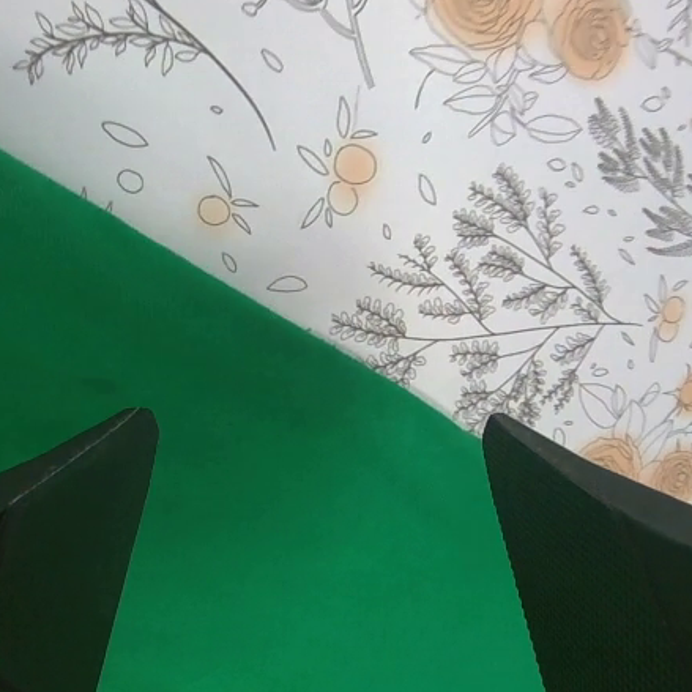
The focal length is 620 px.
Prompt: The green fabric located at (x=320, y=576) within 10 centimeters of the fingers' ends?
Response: Yes

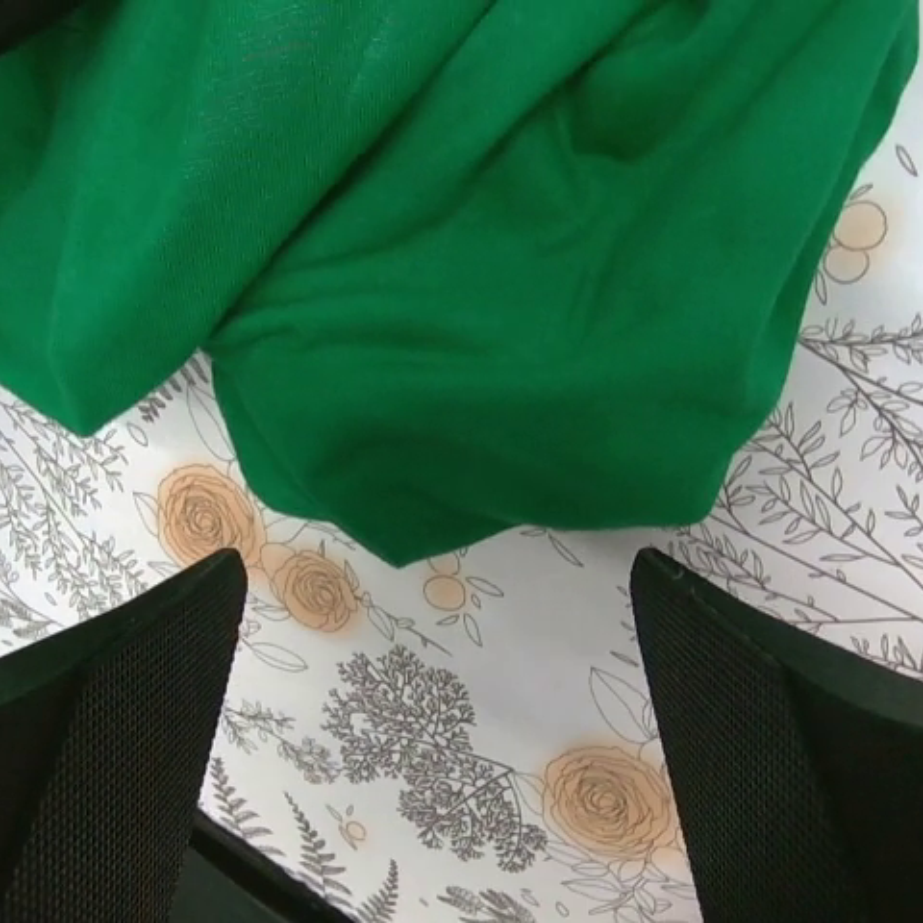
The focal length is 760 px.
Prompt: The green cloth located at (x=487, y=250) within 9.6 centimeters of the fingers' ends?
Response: Yes

